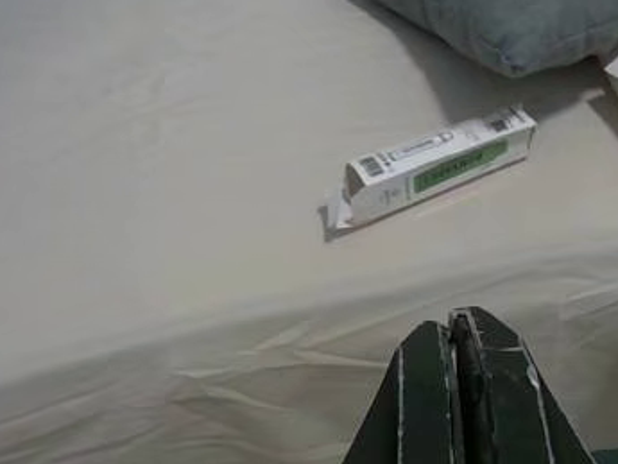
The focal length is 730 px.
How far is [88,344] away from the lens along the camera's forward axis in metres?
0.486

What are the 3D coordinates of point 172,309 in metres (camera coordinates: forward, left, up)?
(0.485, 0.086, -0.050)

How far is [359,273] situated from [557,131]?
0.188 m

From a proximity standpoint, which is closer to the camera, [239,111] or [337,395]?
[337,395]

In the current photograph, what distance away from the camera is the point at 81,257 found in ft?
1.744

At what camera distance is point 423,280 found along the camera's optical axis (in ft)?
1.527

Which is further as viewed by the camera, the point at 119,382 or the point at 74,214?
the point at 74,214

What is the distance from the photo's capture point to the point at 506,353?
3.39 inches

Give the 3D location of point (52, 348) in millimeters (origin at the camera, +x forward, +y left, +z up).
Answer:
(490, 162, -75)

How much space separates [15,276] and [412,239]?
0.277 m

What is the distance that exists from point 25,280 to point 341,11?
1.142ft

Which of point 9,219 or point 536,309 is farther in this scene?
point 9,219

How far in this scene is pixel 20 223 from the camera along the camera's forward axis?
1.862 feet

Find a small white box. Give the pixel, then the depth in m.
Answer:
(430, 167), 0.480 m

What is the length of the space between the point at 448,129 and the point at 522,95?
0.096 m

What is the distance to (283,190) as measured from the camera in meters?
0.528

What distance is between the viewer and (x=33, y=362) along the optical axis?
48.7 cm

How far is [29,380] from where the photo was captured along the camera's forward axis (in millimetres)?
482
